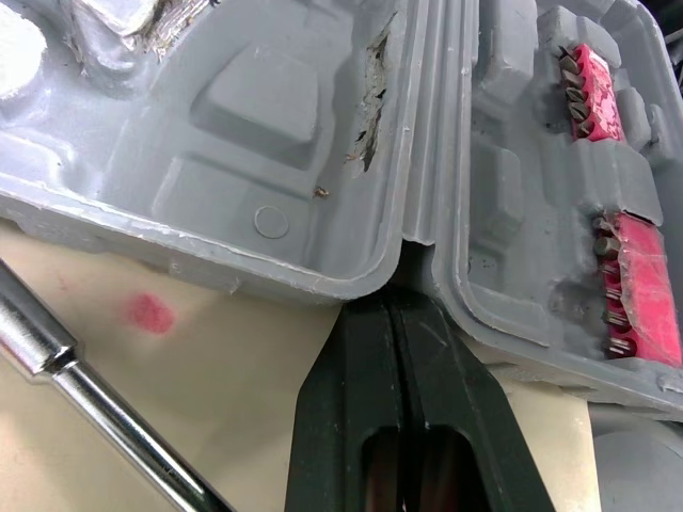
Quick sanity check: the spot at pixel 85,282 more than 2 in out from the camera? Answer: Yep.
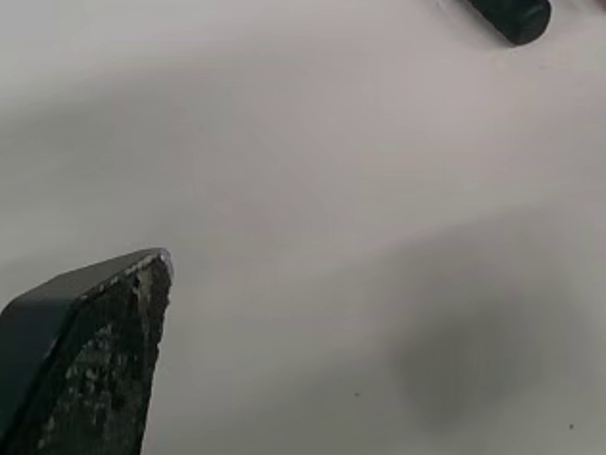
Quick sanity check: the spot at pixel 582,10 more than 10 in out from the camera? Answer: Nope.
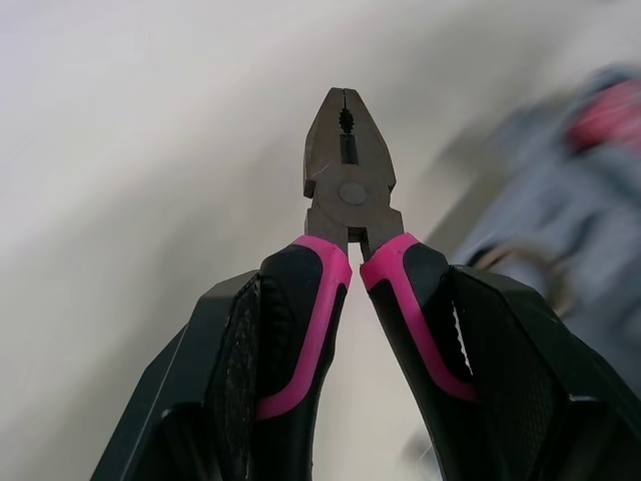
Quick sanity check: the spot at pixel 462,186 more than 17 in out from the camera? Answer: Nope.
